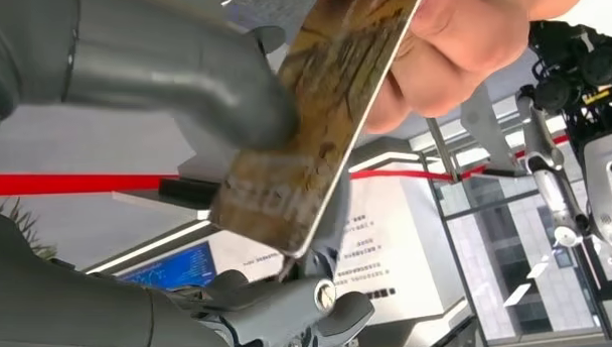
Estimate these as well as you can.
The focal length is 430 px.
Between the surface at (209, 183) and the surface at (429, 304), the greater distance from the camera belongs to the surface at (429, 304).
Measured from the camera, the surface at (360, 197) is 482 centimeters away.
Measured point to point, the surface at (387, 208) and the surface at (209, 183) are 384 centimeters apart.
